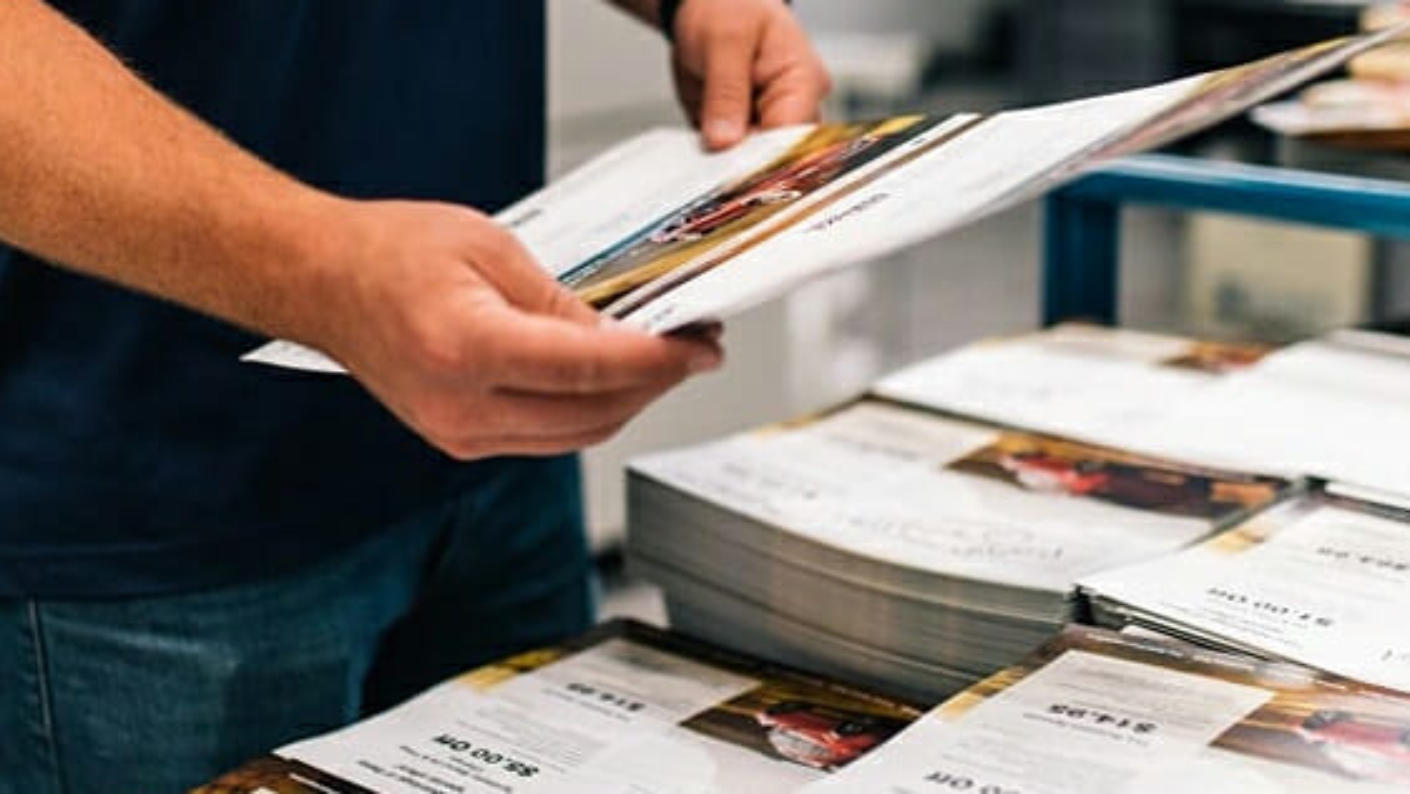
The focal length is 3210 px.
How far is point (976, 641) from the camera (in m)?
1.229
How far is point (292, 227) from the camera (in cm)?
108.5
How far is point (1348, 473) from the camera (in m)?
1.319
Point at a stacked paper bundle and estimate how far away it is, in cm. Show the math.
Location: (903, 536)
Opposite edges: (627, 551), (1285, 486)
Size in the image = sqrt((1285 - 627)^2 + (551 - 486)^2) = 661 px
True size ≈ 27.0 cm
Depth = focal length * true size / size in the image = 3210 * 27.0 / 661 = 131.1 cm
